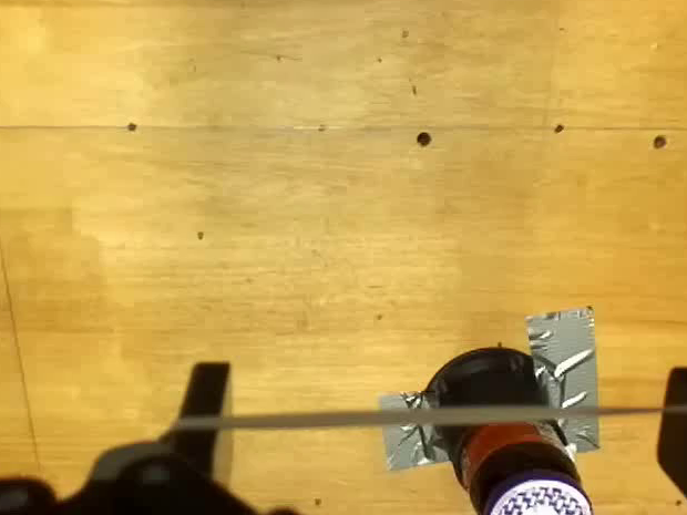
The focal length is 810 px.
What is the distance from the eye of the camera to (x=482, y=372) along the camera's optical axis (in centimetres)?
60.9

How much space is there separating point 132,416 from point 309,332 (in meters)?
0.154

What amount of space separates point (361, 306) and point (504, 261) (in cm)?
10.8

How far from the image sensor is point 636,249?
0.594 meters

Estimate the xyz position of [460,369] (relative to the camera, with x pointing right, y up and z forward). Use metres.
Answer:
(0.087, -0.084, 0.615)

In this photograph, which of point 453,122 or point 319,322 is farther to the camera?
point 319,322

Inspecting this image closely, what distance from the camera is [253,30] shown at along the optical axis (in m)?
0.525

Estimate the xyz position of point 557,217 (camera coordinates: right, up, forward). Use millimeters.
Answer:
(150, 28, 582)

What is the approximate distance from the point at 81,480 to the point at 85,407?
0.219ft

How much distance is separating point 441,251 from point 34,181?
0.950ft

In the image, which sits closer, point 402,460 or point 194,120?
point 194,120

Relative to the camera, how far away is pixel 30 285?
1.901 ft

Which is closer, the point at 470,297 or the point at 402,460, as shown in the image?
the point at 470,297

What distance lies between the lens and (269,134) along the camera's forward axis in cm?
55.0

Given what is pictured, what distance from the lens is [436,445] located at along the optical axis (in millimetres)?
641

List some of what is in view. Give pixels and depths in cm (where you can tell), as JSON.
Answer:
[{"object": "thin band", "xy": [338, 420]}, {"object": "cup", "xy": [527, 464], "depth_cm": 51.0}]

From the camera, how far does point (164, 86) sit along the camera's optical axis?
0.535m

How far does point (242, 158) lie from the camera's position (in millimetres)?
555
